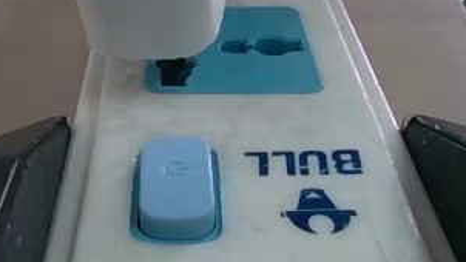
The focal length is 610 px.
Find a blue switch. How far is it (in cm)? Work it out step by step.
Location: (178, 199)
Edge pixels: (135, 189), (218, 189)
Span in pixels = 218 − 135 = 83 px
True span ≈ 1.2 cm
Depth = focal length × true span ÷ span in pixels = 610 × 1.2 ÷ 83 = 8.8 cm
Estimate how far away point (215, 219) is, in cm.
8.7
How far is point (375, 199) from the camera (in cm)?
8.9
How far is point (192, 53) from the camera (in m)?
0.104
